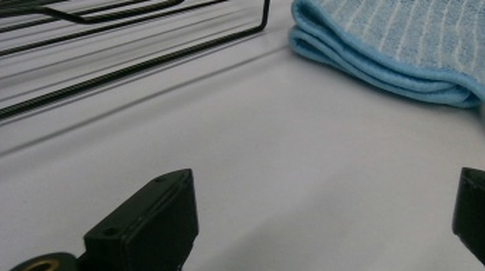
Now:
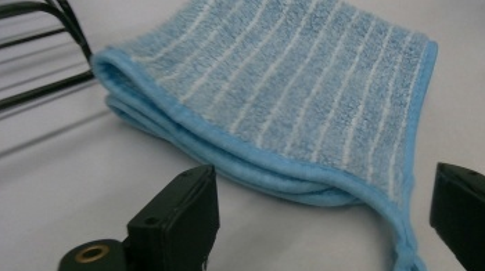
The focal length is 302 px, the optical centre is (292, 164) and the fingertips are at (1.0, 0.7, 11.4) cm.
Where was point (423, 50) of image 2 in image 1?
out of view
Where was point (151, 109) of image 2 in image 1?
[328, 36]
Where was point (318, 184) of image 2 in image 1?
[443, 83]
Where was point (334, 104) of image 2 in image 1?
[440, 40]
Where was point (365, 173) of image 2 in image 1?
[474, 76]
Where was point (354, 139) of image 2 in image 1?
[459, 60]
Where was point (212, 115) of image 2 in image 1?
[366, 40]
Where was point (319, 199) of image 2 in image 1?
[442, 97]
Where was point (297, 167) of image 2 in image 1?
[428, 72]
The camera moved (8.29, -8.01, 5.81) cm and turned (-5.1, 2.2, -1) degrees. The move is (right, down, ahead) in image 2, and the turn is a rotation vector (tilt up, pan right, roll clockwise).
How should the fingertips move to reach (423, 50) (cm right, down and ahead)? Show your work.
Same point in image 1: out of view, so can't triangulate
Estimated depth ≈ 19.5 cm
Right of the camera = (x - centre x) × depth / focal length = (423 - 292) × 19.5 / 302 = 8.5 cm
Down from the camera = (y - centre y) × depth / focal length = (50 - 164) × 19.5 / 302 = -7.4 cm
From the fingertips = (right, down, depth) - fingertips = (8.5, -7.4, 19.5) - (1.0, 0.7, 11.4) = (7.5, -8.1, 8.1) cm
Between the fingers? no
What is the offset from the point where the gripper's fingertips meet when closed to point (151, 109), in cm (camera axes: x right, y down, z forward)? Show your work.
Same point in image 1: (328, 36)
Lens distortion: small
Corrected for the turn = (328, 36) rotated by (5.1, -2.2, 1) degrees = (320, 4)
Shift in x = 320 - 151 = 169 px
Pixels from centre = 320 - 292 = 28 px
Depth = (focal length × move right - pixels from centre × move ahead) / shift = (302 × 8.29 - 28 × 5.81) / 169 = (2503.58 - 162.68) / 169 = 2340.9 / 169 = 13.9 cm
Right of the camera = (x - centre x) × depth / focal length = (151 - 292) × 13.9 / 302 = -6.5 cm
Down from the camera = (y - centre y) × depth / focal length = (109 - 164) × 13.9 / 302 = -2.5 cm
From the fingertips = (right, down, depth) - fingertips = (-6.5, -2.5, 13.9) - (1.0, 0.7, 11.4) = (-7.5, -3.2, 2.5) cm
Between the fingers? no
